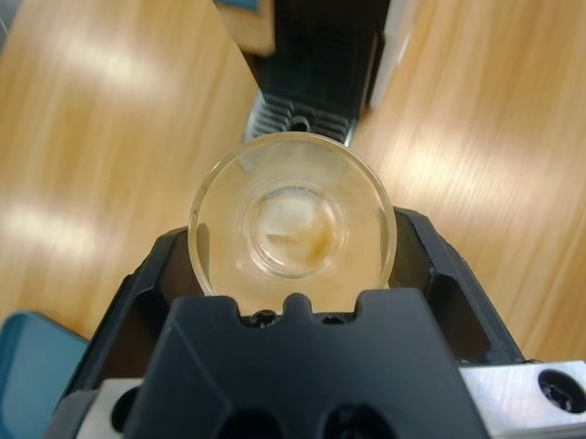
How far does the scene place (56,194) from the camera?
0.28 m

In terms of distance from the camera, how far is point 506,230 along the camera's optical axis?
0.22 meters

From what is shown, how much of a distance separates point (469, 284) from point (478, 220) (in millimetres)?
179

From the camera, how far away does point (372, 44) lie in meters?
0.13

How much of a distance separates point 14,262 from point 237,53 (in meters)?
0.32

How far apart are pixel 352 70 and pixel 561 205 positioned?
20.1 centimetres

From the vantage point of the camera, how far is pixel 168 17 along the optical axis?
0.850 feet

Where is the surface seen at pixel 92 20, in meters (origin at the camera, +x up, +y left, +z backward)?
(0.225, 0.214, -0.271)

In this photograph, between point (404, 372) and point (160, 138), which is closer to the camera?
point (404, 372)

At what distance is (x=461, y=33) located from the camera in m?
0.22

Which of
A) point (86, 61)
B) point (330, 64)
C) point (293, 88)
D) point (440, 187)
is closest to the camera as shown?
point (330, 64)

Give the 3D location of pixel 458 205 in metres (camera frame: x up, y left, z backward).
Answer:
(0.027, -0.132, -0.225)

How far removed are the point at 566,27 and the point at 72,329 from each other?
533mm

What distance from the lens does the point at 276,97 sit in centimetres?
21.8

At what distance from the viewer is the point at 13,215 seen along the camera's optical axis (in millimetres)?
286

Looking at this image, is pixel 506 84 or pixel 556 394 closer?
pixel 556 394

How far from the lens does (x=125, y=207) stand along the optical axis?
0.875 ft

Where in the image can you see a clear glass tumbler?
(290, 215)
